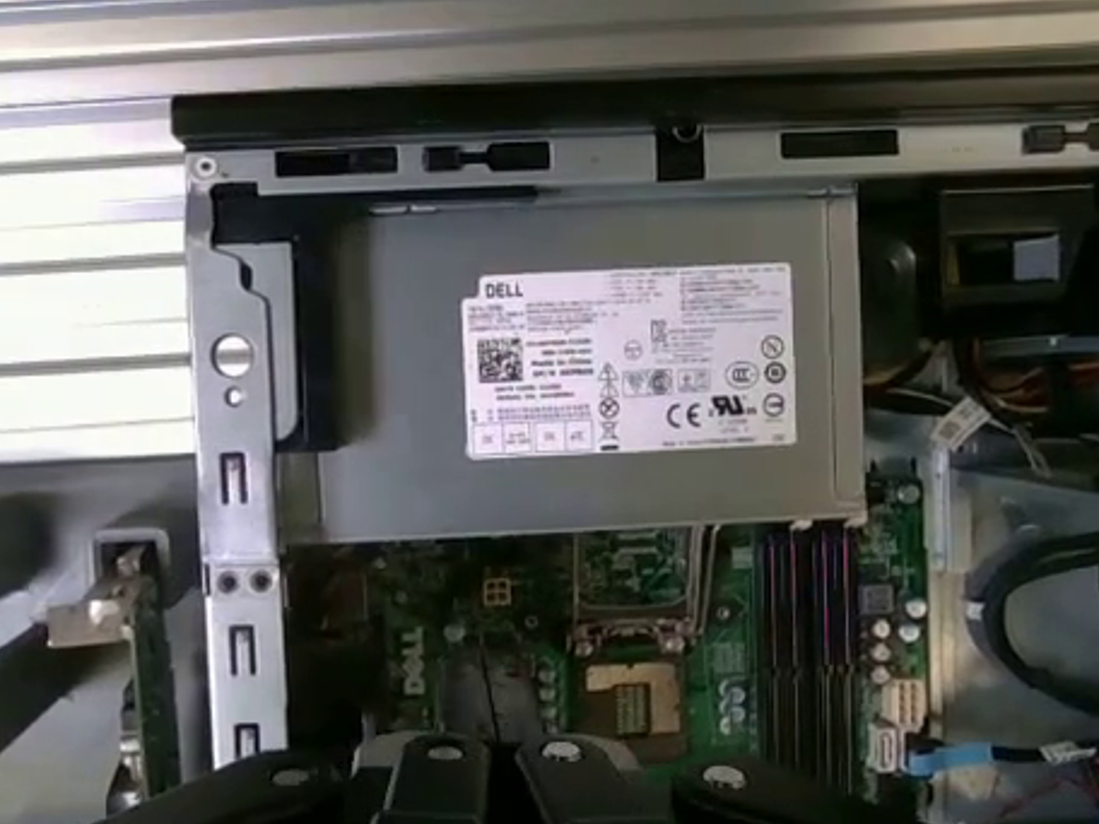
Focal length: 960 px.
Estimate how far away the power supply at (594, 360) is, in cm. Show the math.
Actual span ≈ 12.3 cm
Edge pixels: (340, 372), (860, 348)
Span in pixels = √((860 - 340)² + (372 - 348)²) = 521 px
Depth = focal length · actual span / span in pixels = 960 · 12.3 / 521 = 22.7 cm
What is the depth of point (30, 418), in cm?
37.6
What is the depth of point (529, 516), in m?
0.224
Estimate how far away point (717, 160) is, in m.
0.211
